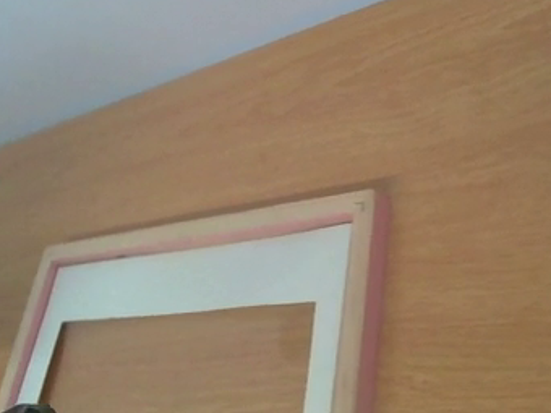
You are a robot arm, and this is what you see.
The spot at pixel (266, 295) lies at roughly 43 cm from the camera.
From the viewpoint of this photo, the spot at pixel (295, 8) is 53 cm away.
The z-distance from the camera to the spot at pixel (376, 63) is 47 cm.
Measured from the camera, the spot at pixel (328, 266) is 41 cm away.
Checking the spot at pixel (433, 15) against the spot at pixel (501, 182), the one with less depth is the spot at pixel (501, 182).
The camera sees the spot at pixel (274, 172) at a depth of 48 cm.
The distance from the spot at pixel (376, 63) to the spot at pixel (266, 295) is 19 cm.
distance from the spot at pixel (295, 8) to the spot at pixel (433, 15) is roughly 12 cm
